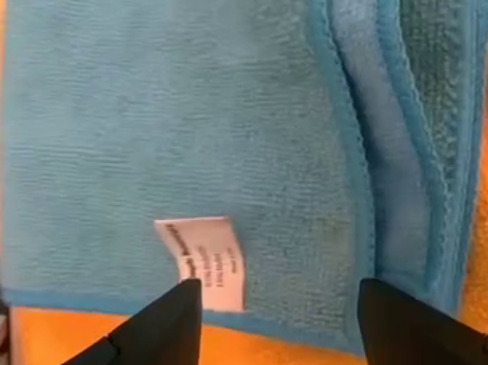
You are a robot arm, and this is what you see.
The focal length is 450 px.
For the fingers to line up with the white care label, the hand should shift 0.9 inches to the left.
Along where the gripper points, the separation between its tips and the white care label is 1.0 inches.
